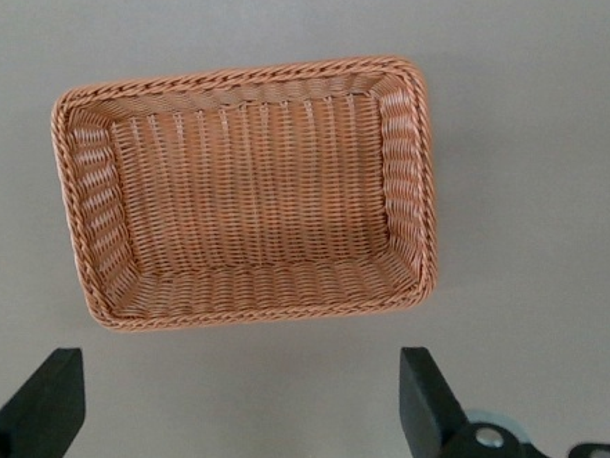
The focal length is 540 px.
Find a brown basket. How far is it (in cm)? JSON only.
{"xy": [245, 75], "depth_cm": 47.9}
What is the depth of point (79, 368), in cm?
15.0
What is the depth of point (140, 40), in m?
0.532
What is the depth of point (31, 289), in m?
0.584
